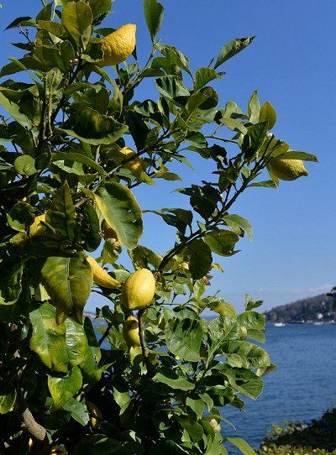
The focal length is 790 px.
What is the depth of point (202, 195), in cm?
170.3
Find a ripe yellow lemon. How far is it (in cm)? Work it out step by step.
Location: (138, 290)
Endpoints: (128, 308), (149, 270)
Apparent span = sqrt((149 - 128)**2 + (308 - 270)**2) = 43 px
Physical span ~ 8.3 cm
Depth = focal length * physical span / apparent span = 790 * 8.3 / 43 = 152.5 cm
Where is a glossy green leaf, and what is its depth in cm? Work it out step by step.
Location: (121, 212)
Endpoints: (107, 183), (136, 244)
Apparent span = sqrt((136 - 107)**2 + (244 - 183)**2) = 68 px
Physical span ~ 11.6 cm
Depth = focal length * physical span / apparent span = 790 * 11.6 / 68 = 134.8 cm
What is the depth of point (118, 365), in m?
1.852
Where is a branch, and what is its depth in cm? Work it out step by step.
Location: (144, 344)
Endpoints: (139, 310), (149, 376)
Apparent span = sqrt((149 - 139)**2 + (376 - 310)**2) = 67 px
Physical span ~ 14.8 cm
Depth = focal length * physical span / apparent span = 790 * 14.8 / 67 = 174.5 cm
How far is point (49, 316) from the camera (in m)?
1.424
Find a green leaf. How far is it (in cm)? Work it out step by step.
Location: (68, 285)
Endpoints: (64, 258), (75, 320)
Apparent span = sqrt((75 - 64)**2 + (320 - 258)**2) = 63 px
Physical span ~ 10.1 cm
Depth = focal length * physical span / apparent span = 790 * 10.1 / 63 = 126.7 cm
